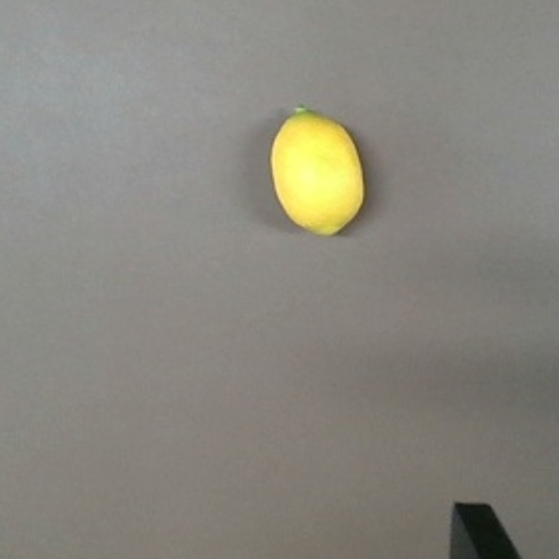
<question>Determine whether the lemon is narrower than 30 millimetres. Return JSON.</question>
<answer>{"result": false}</answer>
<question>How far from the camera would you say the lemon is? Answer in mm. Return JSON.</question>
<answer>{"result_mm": 531}</answer>
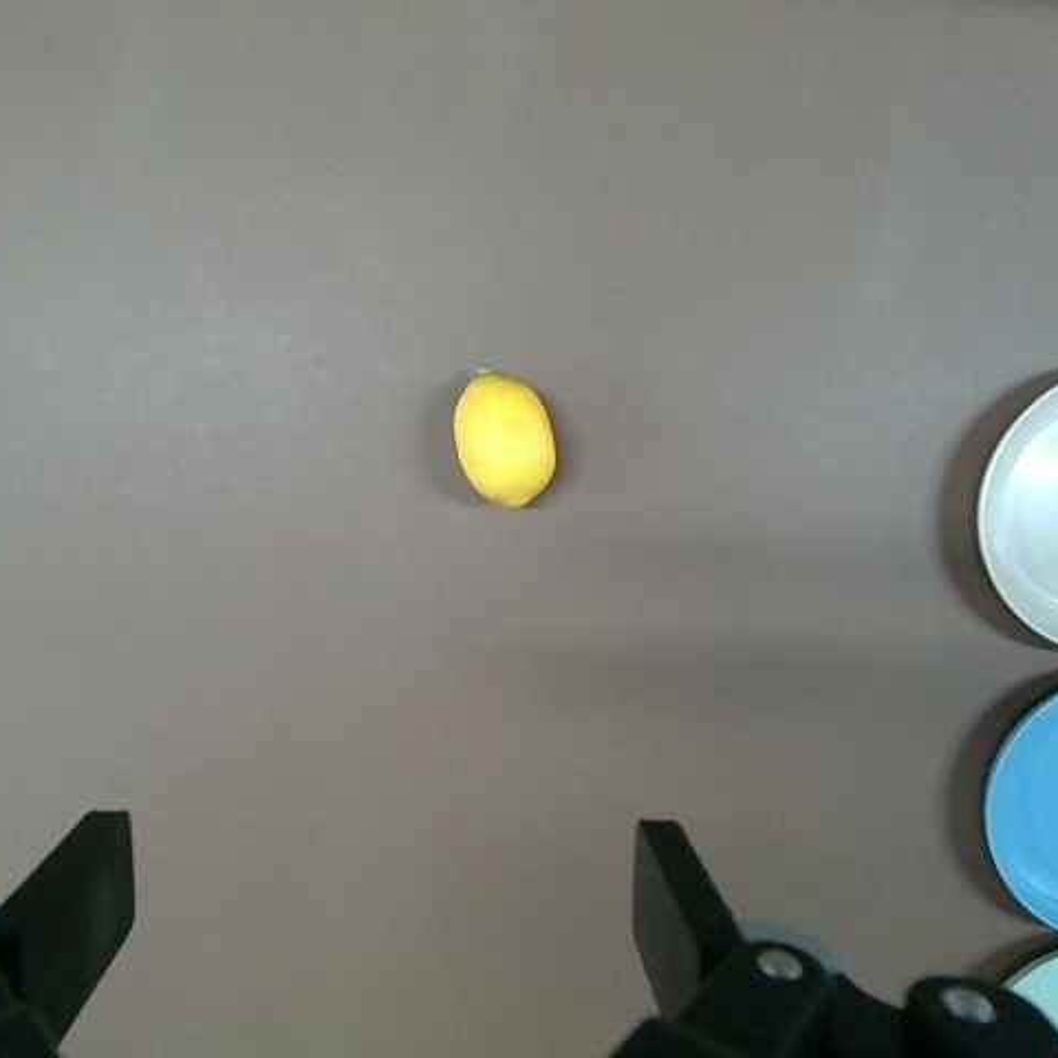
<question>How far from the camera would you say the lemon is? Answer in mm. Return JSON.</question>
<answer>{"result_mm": 536}</answer>
